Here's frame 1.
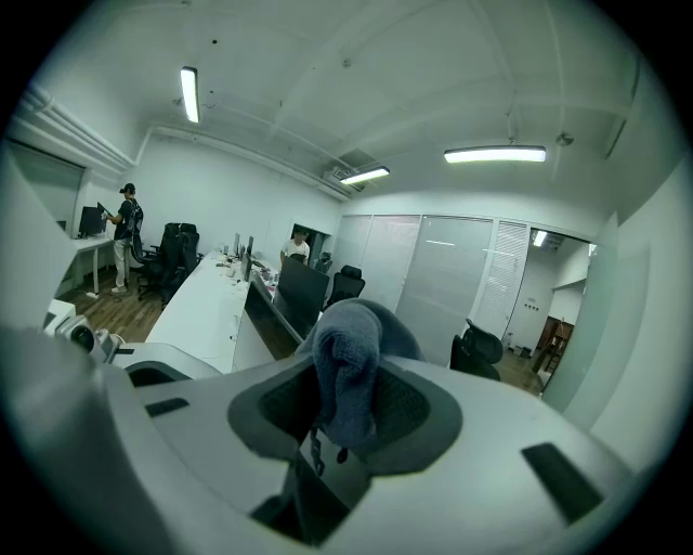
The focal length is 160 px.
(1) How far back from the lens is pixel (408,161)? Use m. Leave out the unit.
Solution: 2.86
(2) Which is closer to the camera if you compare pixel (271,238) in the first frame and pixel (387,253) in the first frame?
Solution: pixel (387,253) in the first frame
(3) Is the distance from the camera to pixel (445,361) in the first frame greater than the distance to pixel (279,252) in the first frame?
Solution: no
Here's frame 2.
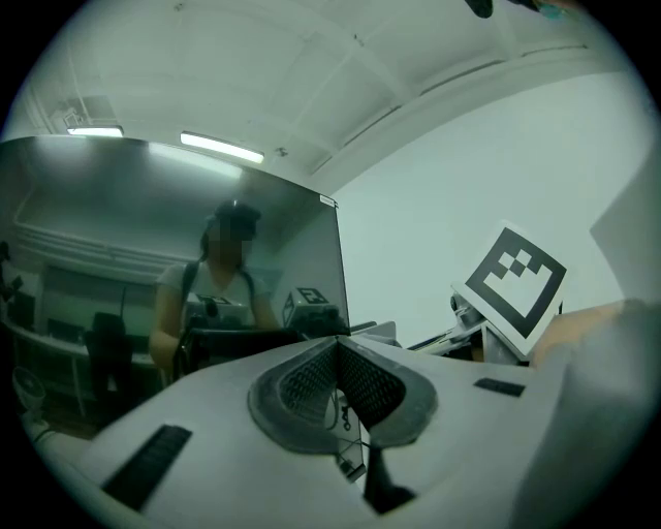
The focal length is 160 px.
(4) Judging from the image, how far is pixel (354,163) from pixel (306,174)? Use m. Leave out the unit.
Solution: 1.38
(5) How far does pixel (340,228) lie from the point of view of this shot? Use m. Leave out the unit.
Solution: 2.03
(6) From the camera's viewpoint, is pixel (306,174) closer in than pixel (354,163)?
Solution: no
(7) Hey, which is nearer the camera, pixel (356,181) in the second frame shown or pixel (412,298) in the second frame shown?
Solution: pixel (412,298) in the second frame shown
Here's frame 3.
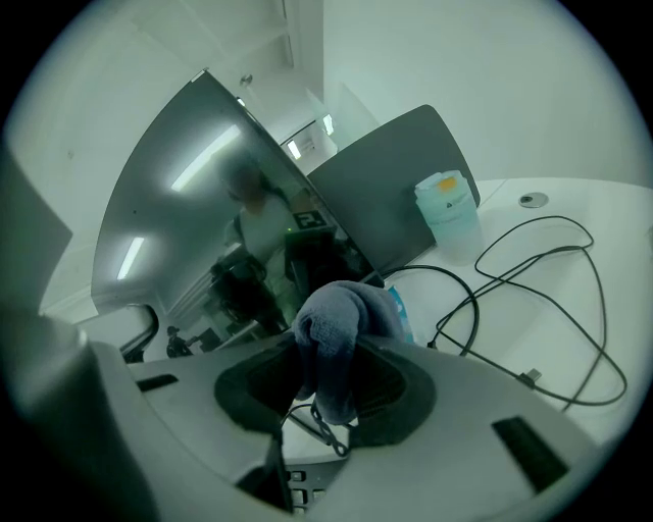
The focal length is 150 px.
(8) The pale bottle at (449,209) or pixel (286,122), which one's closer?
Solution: pale bottle at (449,209)
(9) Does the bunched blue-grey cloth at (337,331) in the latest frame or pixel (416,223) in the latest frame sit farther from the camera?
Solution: pixel (416,223) in the latest frame
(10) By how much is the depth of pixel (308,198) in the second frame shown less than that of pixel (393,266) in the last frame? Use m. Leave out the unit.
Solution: 0.12
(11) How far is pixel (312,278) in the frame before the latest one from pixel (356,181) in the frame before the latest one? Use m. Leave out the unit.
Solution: 2.03
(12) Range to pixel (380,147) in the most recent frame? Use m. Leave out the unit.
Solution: 0.22
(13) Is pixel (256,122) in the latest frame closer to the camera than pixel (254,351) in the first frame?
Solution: yes
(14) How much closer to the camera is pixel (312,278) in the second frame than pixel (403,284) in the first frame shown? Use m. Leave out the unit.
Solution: 2.61
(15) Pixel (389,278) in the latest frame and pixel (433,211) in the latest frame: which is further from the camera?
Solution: pixel (389,278) in the latest frame
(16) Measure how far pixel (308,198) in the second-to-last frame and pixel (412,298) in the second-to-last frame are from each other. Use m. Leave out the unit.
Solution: 1.29
